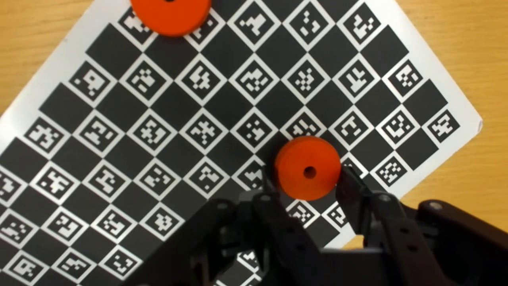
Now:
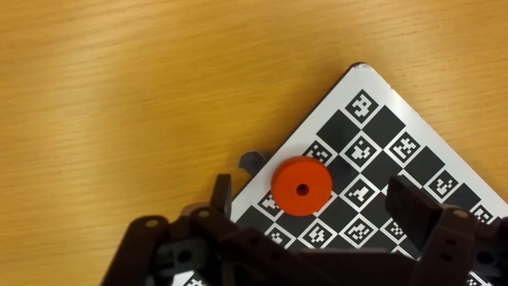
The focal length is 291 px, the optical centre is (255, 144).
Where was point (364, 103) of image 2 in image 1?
out of view
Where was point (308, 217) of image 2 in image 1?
[187, 50]
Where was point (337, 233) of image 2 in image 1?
[227, 79]
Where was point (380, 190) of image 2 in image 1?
[281, 22]
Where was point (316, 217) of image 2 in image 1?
[199, 51]
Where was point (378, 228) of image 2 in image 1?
[280, 78]
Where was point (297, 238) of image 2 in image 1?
[174, 80]
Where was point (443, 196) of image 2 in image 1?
[362, 40]
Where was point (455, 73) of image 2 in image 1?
out of view
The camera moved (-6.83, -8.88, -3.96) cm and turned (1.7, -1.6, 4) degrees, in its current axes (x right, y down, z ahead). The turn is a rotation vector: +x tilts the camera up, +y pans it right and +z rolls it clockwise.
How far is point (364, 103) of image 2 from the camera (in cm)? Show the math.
In image 1: out of view, so can't triangulate
Depth by eye: about 17.2 cm
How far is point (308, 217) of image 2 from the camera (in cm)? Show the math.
In image 1: (187, 50)
Lens distortion: small
With the camera's turn undone = (187, 50) rotated by (-1.7, 1.6, -4) degrees = (190, 65)
Parallax in y = 65 - 217 = -152 px
Pixels from centre = 65 - 144 = -79 px
Depth = (focal length * move down - pixels from centre * move ahead) / parallax = (291 * (-8.88) - (-79) * (-3.96)) / (-152) = (-2584.08 - 312.84) / (-152) = -2896.92 / (-152) = 19.1 cm
